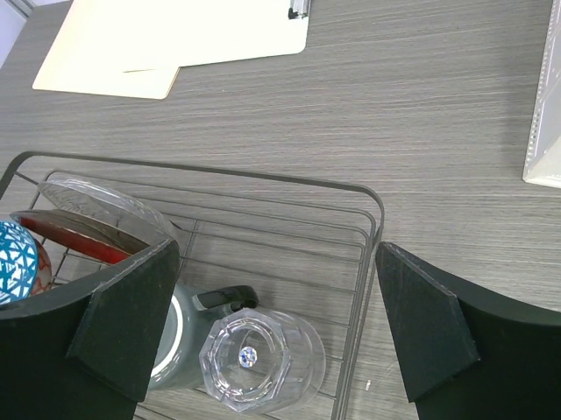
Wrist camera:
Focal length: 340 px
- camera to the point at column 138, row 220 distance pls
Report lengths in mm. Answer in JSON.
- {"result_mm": 289}
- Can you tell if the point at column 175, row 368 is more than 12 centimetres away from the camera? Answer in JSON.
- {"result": true}
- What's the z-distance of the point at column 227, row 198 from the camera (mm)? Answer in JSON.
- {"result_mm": 415}
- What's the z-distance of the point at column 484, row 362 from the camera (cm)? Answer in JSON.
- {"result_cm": 7.1}
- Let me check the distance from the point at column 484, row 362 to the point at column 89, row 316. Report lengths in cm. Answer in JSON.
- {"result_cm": 8.9}
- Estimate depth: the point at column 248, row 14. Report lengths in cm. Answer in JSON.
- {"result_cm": 51.9}
